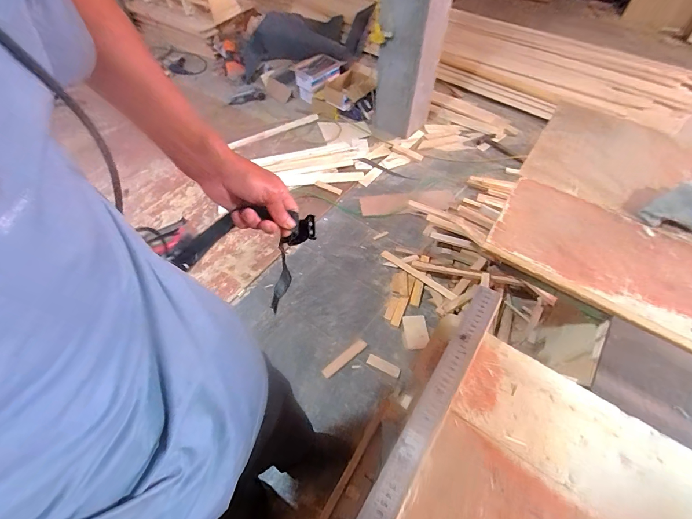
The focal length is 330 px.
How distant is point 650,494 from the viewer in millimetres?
434

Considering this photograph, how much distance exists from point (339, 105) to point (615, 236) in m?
1.849

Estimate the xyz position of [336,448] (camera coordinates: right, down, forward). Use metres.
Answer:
(-0.034, 0.642, 1.137)

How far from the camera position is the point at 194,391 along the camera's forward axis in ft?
0.950

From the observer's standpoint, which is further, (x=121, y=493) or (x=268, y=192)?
(x=268, y=192)

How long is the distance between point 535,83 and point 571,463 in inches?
102.29

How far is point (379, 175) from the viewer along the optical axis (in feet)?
6.575

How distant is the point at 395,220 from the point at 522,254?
116.2 cm

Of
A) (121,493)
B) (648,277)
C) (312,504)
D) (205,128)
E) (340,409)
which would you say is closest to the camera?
(121,493)

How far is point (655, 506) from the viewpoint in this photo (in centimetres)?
42.6

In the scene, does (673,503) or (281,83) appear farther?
(281,83)

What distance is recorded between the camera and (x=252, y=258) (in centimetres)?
167.5

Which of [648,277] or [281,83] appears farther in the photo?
[281,83]

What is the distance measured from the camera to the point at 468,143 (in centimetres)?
218.3

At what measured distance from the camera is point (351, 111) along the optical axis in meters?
2.260

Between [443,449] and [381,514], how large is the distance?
0.131 metres

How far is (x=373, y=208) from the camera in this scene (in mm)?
1884

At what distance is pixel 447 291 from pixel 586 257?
83.7 centimetres

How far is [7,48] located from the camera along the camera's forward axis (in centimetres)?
16.8

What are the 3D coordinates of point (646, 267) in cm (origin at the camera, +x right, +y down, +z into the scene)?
(56.1, 1.5, 62.4)

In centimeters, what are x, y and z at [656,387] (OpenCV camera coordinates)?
(48.0, 19.7, 51.8)

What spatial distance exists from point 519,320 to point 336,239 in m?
0.923

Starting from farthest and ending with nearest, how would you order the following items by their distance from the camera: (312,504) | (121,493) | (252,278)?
(252,278) → (312,504) → (121,493)
